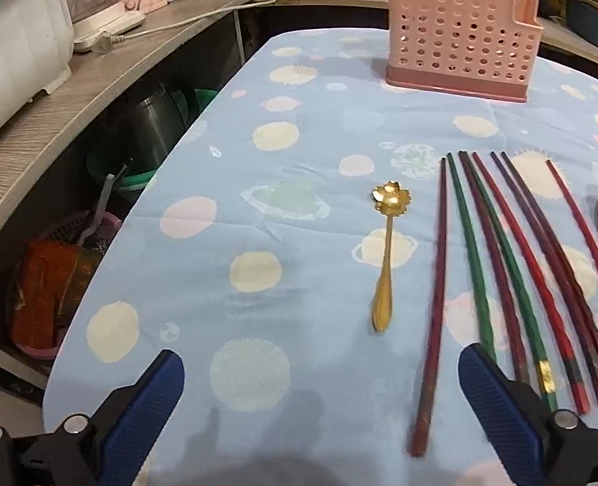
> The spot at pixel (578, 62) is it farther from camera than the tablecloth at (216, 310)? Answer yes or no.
yes
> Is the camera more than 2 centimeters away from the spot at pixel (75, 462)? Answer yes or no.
yes
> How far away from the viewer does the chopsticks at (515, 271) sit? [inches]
8.1 inches
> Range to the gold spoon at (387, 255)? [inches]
9.1 inches
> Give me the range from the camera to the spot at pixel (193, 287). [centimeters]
23.0 centimeters
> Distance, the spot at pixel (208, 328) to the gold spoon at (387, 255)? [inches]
5.0 inches
